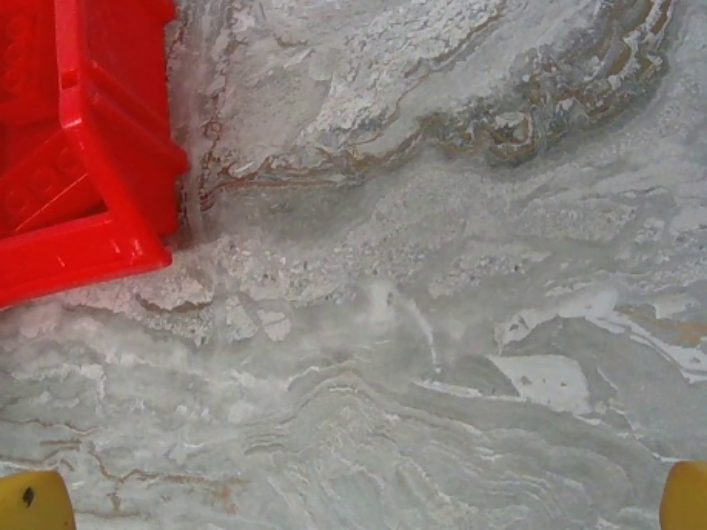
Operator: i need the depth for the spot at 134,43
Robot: About 0.274 metres.
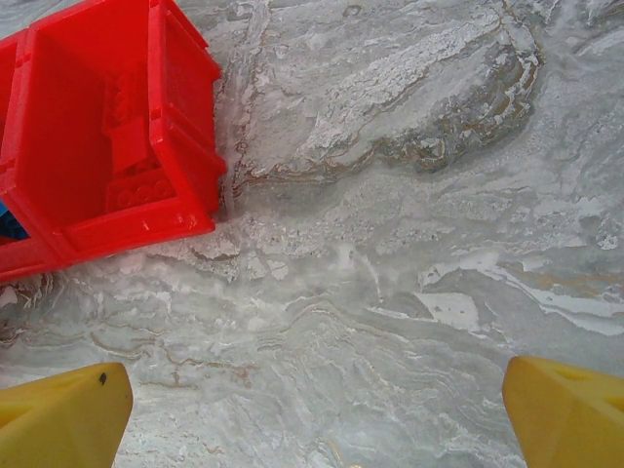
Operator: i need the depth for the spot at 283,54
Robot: About 0.303 metres.
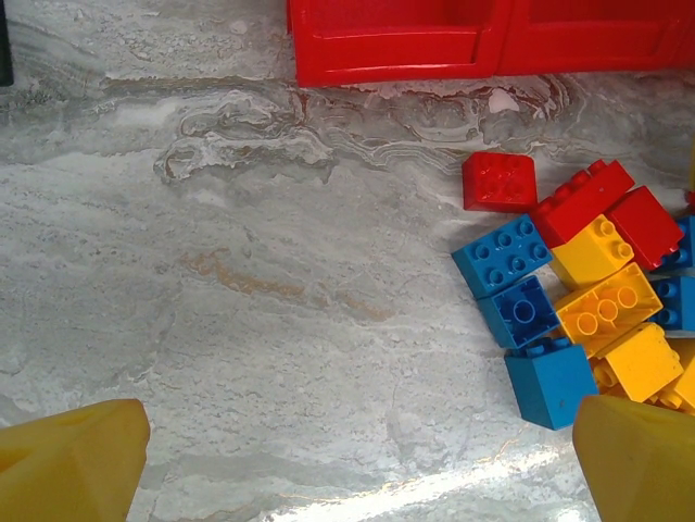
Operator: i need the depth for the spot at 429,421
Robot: About 0.244 metres.
